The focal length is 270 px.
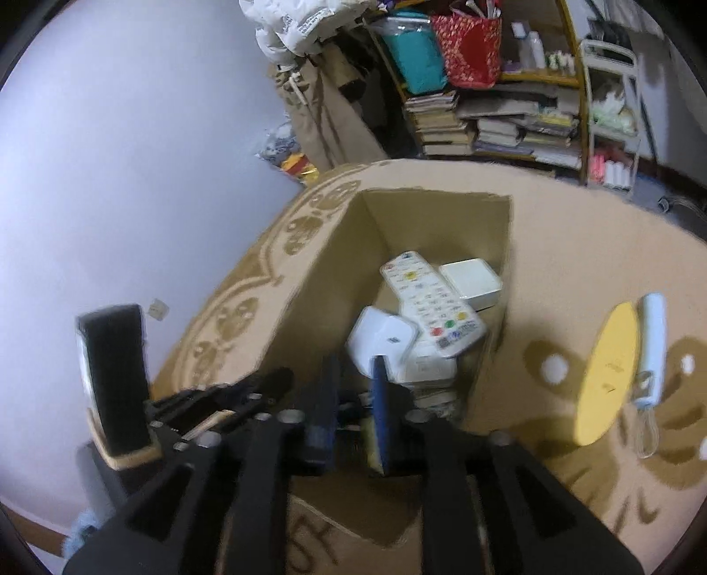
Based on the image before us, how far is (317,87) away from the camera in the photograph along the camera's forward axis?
811 mm

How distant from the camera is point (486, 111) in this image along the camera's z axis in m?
0.712

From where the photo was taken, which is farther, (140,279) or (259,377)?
(140,279)

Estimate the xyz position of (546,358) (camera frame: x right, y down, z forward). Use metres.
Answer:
(0.173, 0.057, 0.193)

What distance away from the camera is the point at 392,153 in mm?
1090

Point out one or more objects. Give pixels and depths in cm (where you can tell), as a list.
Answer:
- box [424,217]: 23.8 cm
- yellow oval disc [608,372]
- pale blue hand whisk [652,341]

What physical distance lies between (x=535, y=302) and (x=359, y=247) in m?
0.184

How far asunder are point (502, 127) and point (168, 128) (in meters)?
1.293

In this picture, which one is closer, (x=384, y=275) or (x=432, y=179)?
(x=384, y=275)

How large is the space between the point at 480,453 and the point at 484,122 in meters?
1.055

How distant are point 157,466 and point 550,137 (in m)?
1.143

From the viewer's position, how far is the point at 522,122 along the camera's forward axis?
2.180ft

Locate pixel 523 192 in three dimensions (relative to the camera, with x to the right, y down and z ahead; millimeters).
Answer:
(233, -138, 300)

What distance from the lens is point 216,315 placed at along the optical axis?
0.460 m

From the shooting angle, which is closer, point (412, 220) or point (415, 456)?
point (415, 456)

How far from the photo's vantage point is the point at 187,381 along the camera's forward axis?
39.6 centimetres

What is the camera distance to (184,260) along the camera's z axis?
41.00 inches

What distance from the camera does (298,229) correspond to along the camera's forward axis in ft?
1.592
